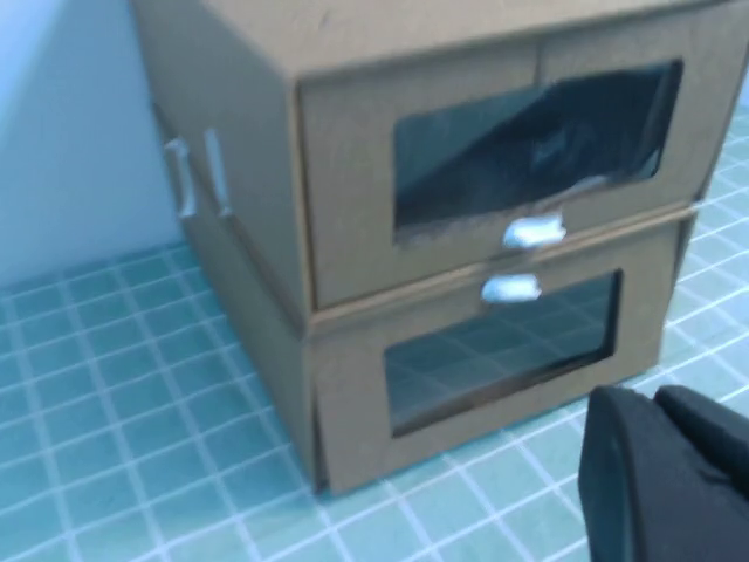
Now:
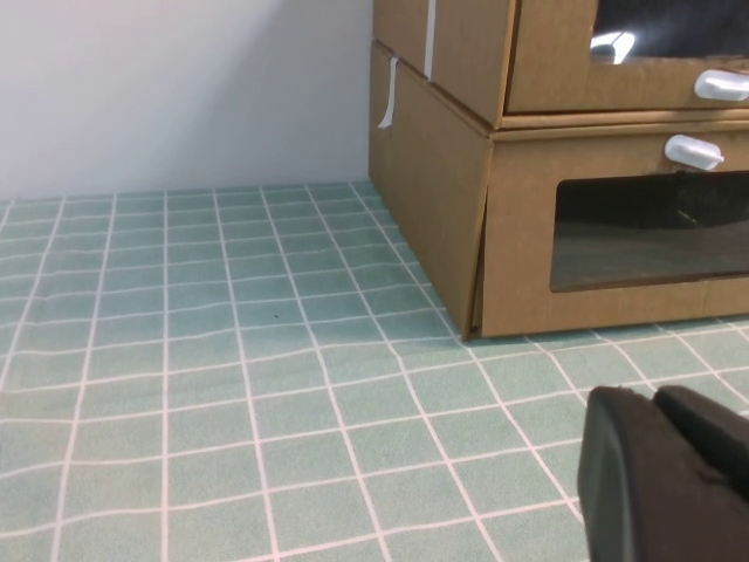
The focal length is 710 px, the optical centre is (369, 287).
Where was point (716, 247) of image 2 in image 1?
[542, 346]
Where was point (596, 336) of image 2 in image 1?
[445, 458]
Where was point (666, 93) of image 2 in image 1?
[476, 248]
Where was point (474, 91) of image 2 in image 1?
[279, 271]
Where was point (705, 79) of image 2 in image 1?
[512, 231]
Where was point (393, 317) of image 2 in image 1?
[238, 472]
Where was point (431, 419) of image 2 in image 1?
out of view
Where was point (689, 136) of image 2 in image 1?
[505, 276]
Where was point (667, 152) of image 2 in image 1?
[484, 298]
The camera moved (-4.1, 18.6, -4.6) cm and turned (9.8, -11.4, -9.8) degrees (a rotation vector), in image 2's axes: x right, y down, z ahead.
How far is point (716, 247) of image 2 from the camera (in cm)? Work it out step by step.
Match in image 1: (542, 346)
Lens distortion: small
Corrected for the turn = (542, 346) rotated by (-9.8, 11.4, 9.8) degrees = (685, 525)
Shift in y = 525 - 247 = 278 px
Pixels from centre = 525 - 287 = 238 px
Depth = (focal length · move down - pixels from centre · move ahead) / shift = (710 · 18.6 - 238 · (-4.6)) / 278 = (13206 - (-1094.8)) / 278 = 14300.8 / 278 = 51.4 cm
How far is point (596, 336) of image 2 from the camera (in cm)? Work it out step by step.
Match in image 1: (445, 458)
Lens distortion: small
Corrected for the turn = (445, 458) rotated by (-9.8, 11.4, 9.8) degrees = (557, 628)
Shift in y = 628 - 336 = 292 px
Pixels from centre = 628 - 287 = 341 px
Depth = (focal length · move down - pixels from centre · move ahead) / shift = (710 · 18.6 - 341 · (-4.6)) / 292 = (13206 - (-1568.6)) / 292 = 14774.6 / 292 = 50.6 cm
